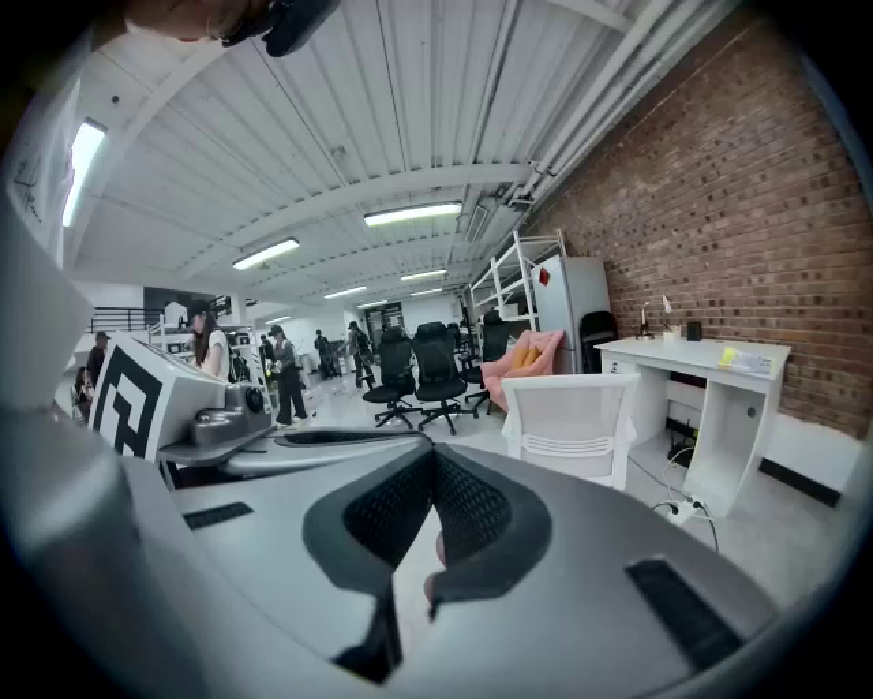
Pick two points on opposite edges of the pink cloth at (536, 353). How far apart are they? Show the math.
Actual size: about 88.5 cm
Edge pixels: (489, 390), (563, 332)
Apparent size = sqrt((563 - 489)^2 + (390 - 332)^2) = 94 px
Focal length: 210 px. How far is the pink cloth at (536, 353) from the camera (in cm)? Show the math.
Depth = focal length * actual size / apparent size = 210 * 88.5 / 94 = 197.7 cm
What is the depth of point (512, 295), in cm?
333.7
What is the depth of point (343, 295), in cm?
478.8
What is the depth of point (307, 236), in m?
2.832
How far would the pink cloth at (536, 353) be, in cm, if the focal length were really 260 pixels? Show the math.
Depth = focal length * actual size / apparent size = 260 * 88.5 / 94 = 244.8 cm
